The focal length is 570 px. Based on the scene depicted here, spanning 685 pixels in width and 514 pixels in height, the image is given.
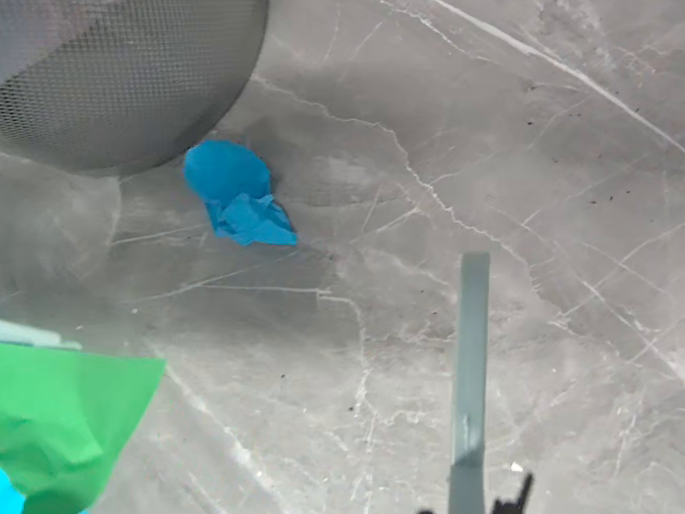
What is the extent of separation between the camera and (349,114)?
1.231 ft

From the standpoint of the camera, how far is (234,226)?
35.6cm

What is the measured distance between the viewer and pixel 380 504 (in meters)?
0.329

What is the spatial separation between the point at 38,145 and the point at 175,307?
0.400 feet

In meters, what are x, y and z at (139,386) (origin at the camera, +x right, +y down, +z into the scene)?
(-0.059, 0.036, 0.193)

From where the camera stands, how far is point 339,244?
0.363 m

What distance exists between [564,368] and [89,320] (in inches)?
11.90

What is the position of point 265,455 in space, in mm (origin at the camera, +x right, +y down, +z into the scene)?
(-40, 107, 358)

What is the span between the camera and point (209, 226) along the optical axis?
395 mm

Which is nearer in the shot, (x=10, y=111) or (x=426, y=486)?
(x=426, y=486)

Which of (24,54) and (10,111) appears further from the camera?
(10,111)

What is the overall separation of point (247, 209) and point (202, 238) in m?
0.059

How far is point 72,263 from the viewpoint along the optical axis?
42.5 centimetres

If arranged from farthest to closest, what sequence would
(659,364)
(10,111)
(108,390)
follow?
1. (10,111)
2. (659,364)
3. (108,390)

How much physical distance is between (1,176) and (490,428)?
1.241ft

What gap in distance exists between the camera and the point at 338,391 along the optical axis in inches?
13.71

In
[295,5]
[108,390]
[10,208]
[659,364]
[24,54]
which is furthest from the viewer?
[10,208]

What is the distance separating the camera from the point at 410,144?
35.8 cm

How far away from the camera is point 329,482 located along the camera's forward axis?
0.341 metres

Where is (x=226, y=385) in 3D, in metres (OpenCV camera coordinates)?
(-0.065, 0.071, 0.373)

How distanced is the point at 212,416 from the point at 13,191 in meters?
0.217

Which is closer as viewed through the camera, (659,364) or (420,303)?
(659,364)

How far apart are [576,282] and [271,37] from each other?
0.258m
